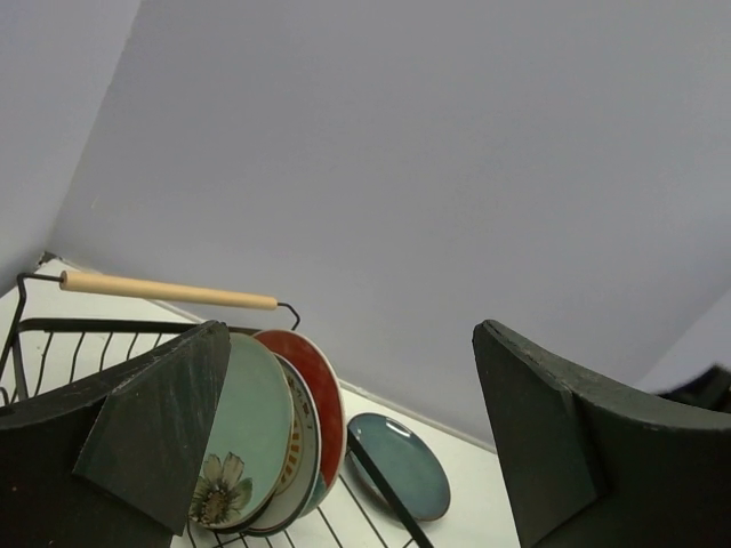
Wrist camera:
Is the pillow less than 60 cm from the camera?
not in this picture
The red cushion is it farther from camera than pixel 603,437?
not in this picture
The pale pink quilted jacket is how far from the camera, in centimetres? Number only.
not found
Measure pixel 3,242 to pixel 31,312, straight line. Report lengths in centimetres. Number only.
9.6
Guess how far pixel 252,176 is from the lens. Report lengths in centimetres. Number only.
71.8
